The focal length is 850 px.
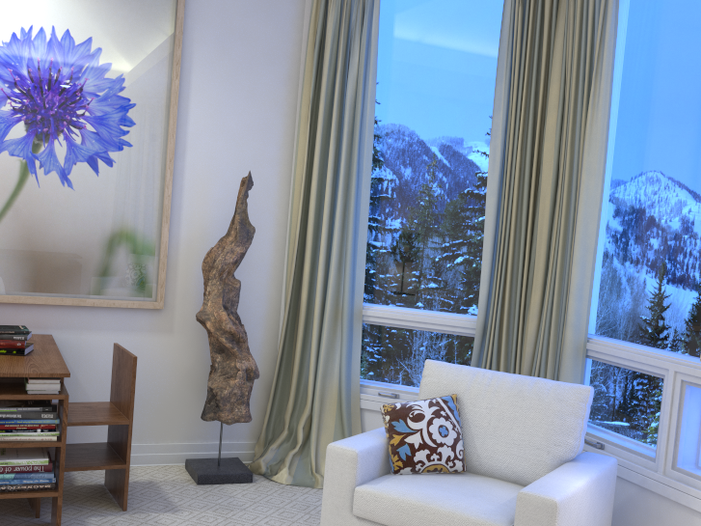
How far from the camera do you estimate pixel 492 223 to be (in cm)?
372

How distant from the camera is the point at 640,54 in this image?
3.35 meters

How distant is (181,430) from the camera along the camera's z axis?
3991mm

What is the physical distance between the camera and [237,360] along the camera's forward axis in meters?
3.78

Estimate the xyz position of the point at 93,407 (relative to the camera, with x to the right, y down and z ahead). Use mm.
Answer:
(-1045, 587, 3443)

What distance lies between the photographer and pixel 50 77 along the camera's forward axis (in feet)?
12.0

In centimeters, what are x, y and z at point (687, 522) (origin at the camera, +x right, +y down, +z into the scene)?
(114, 87, 286)

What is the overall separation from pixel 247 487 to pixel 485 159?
5.92 ft

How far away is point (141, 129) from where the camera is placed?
3814 mm

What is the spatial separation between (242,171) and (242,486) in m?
1.44

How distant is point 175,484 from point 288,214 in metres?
1.35

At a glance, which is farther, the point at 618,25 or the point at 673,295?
the point at 618,25

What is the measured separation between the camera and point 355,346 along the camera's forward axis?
13.1ft

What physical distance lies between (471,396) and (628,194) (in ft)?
3.41

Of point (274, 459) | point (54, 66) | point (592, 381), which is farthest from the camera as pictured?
point (274, 459)

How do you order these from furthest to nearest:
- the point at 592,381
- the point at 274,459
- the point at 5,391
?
the point at 274,459, the point at 592,381, the point at 5,391

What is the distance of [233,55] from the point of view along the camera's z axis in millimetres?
3964

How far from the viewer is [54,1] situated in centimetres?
364

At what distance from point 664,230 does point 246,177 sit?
5.86 ft

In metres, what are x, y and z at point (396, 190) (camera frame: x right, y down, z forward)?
(0.22, -0.34, 4.01)

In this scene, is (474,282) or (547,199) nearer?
(547,199)

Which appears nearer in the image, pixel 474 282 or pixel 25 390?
pixel 25 390

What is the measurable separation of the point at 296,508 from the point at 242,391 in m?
0.57
